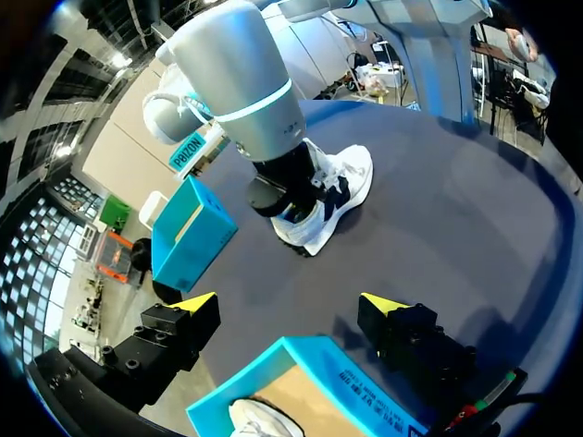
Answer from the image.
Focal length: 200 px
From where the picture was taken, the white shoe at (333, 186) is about 0.373m away.
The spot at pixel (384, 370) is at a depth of 0.219m.
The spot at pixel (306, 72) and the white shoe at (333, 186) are 2.530m apart.
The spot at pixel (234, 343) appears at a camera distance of 0.391m.
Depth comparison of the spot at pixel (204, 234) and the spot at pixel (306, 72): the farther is the spot at pixel (306, 72).
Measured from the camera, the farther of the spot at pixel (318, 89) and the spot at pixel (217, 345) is the spot at pixel (318, 89).
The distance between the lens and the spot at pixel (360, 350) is 0.262m.
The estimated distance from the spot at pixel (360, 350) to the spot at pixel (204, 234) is 0.491m.
